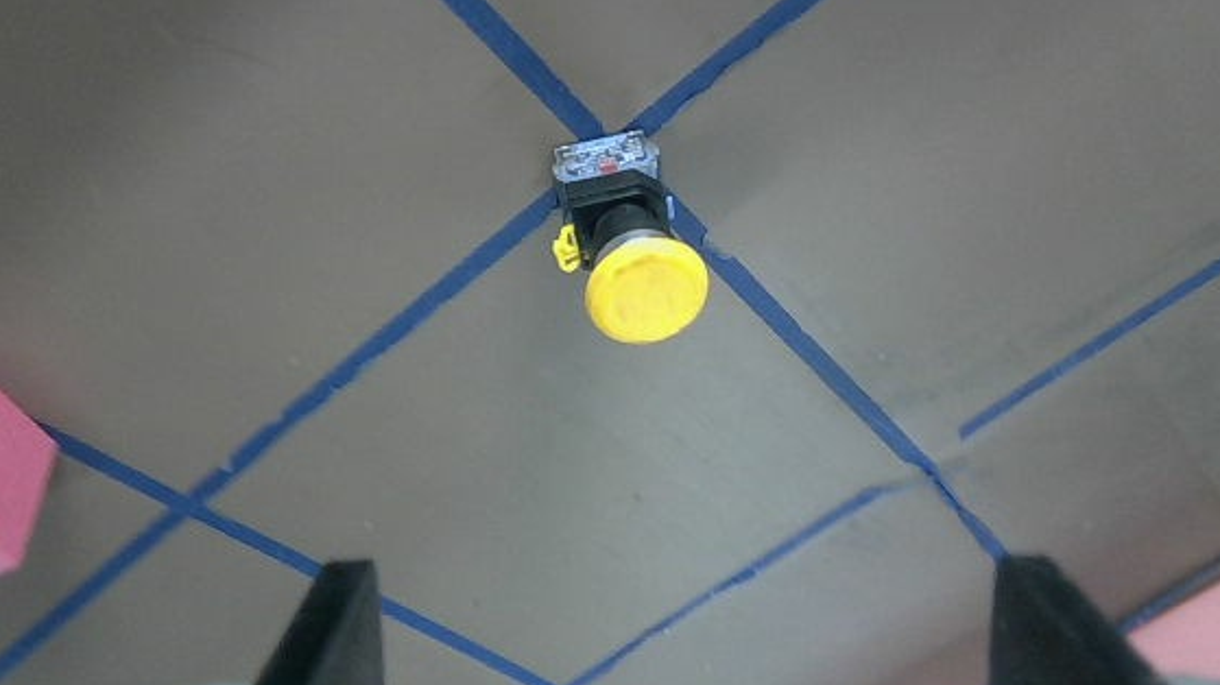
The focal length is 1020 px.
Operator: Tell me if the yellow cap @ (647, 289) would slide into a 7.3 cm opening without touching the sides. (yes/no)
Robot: yes
